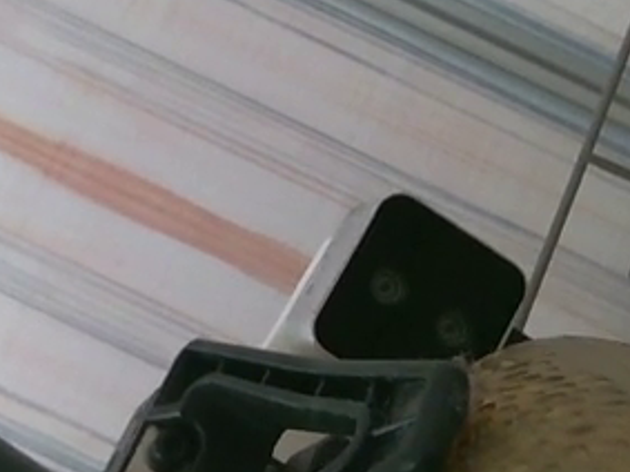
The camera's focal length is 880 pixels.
Q: What's the z-distance of the point at 441,18 from the camera?
A: 0.766 m
Q: What's the z-distance of the point at 486,330 from the camera?
A: 0.203 m
Q: What's the z-distance of the point at 3,214 from the camera?
A: 0.713 m
Q: What's the z-distance of the point at 357,110 from the camera?
A: 0.770 m
Q: What's the z-distance of the point at 339,392 from the camera?
A: 0.126 m
Q: What's the z-distance of the point at 10,459 from the camera?
A: 0.225 m
Q: how far away is the point at 473,413 from the camera in this shot
A: 0.103 m
Q: I'd like to know the distance between the point at 357,110 and the point at 10,459.
A: 0.583 m
